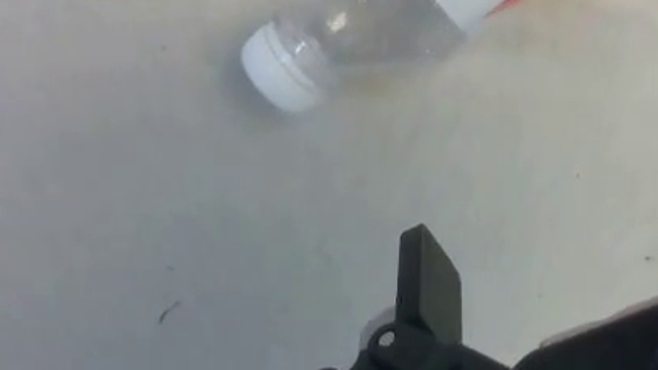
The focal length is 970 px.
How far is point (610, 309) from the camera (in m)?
0.479
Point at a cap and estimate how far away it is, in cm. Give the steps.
Pixel: (283, 84)
Endpoints: (251, 37), (304, 109)
Size in the image = √((304 − 251)² + (109 − 37)²) = 89 px
Physical size ≈ 3.0 cm
Depth = focal length × physical size ÷ size in the image = 970 × 3.0 ÷ 89 = 32.7 cm
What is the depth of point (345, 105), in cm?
40.0
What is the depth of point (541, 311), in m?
0.476
